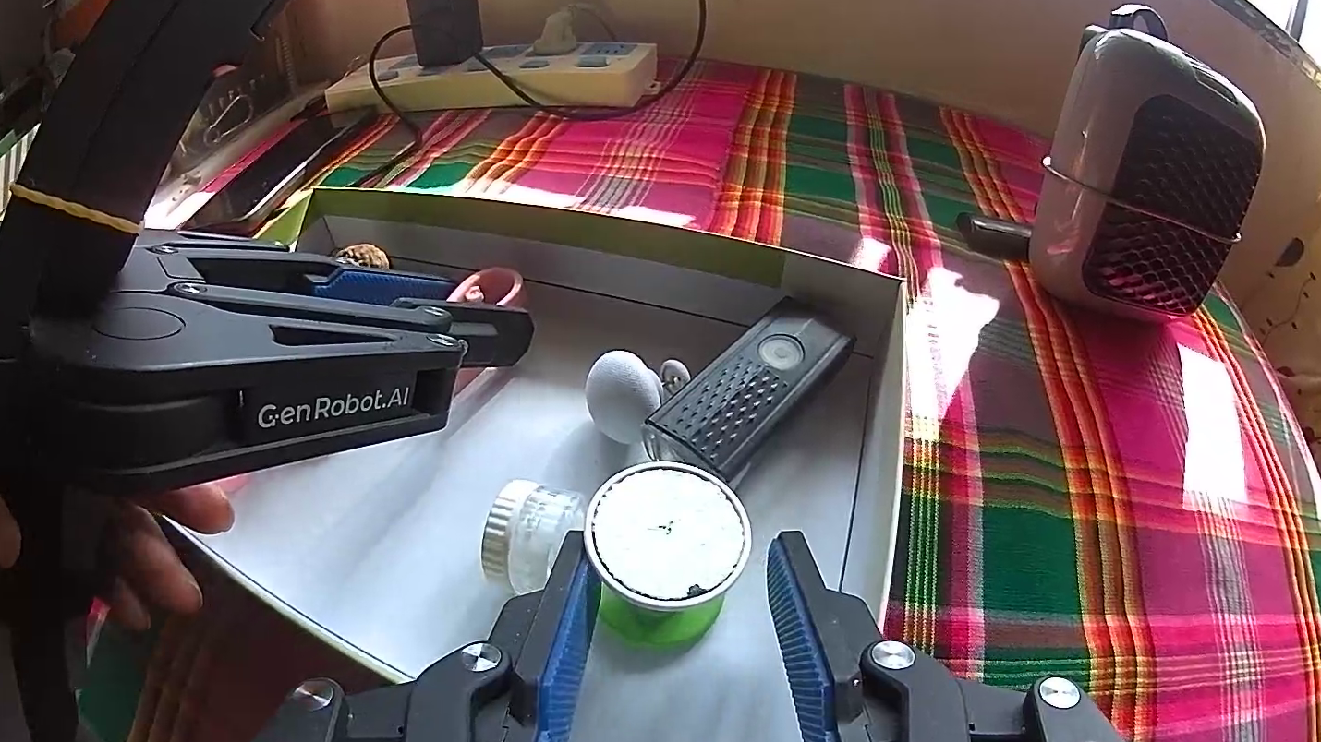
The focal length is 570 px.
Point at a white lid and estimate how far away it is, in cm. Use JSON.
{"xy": [670, 535], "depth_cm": 11.2}
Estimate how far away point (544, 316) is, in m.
0.194
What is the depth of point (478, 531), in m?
0.144
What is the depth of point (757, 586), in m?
0.138
